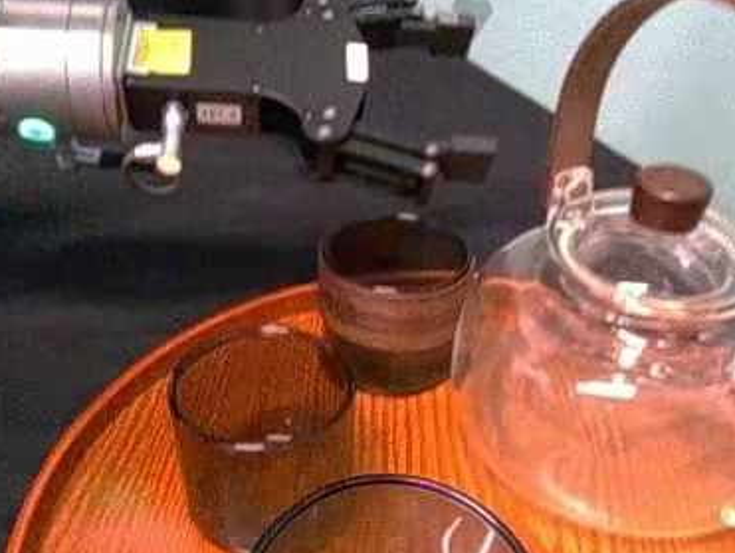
Query: How far does the camera sit from pixel [561, 197] (inches)?
Result: 12.9in
Query: How far does the camera sit from pixel [100, 219] (inches)?
Result: 19.9in
Query: Given pixel [541, 550] and pixel [234, 155], return the one closer to the camera.
Result: Pixel [541, 550]
Query: Find the distance between pixel [726, 10] and the camera. In inches, please.
Result: 20.0in
Query: How far apart, point to point, are pixel [541, 550] and pixel [151, 385] (inches)?
Result: 7.4in
Query: Please compute the straight-line distance between pixel [234, 155] and pixel [561, 197]. In inches, please.
Result: 12.8in
Query: What's the range from the camera to pixel [238, 456] (inches)?
Result: 9.8in
